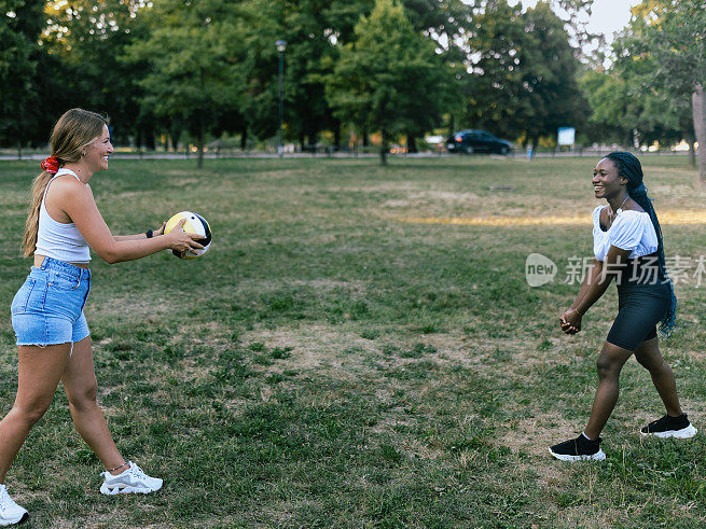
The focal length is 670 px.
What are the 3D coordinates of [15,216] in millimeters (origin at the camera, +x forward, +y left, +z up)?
(16285, 8289, 1192)

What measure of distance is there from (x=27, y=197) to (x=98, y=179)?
5942mm

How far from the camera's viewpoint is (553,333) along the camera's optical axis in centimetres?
764

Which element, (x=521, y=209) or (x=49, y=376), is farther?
(x=521, y=209)

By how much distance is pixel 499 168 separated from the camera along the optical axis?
35.5 meters

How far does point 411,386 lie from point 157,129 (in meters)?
57.5

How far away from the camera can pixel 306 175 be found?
30.3 m

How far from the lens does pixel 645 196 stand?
14.2 ft

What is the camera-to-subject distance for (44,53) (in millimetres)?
44169

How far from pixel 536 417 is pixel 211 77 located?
102 feet

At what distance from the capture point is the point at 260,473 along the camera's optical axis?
4.24 m

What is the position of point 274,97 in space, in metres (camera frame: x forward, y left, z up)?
(45.48, 5.33, 11.32)

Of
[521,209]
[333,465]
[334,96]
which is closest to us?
[333,465]

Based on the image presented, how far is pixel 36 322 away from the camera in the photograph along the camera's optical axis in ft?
11.0

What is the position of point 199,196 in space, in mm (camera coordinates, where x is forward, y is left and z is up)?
(21566, 4939, 2191)

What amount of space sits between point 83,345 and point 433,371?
3490 mm

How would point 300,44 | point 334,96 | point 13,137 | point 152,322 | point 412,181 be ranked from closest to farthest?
point 152,322, point 412,181, point 334,96, point 300,44, point 13,137

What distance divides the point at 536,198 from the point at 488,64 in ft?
135

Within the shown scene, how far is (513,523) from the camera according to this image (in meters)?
3.72

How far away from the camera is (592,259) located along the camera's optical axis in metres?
11.5

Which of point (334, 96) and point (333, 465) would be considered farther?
point (334, 96)

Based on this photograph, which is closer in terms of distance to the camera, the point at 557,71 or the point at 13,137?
the point at 13,137

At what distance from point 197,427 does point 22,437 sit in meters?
1.58
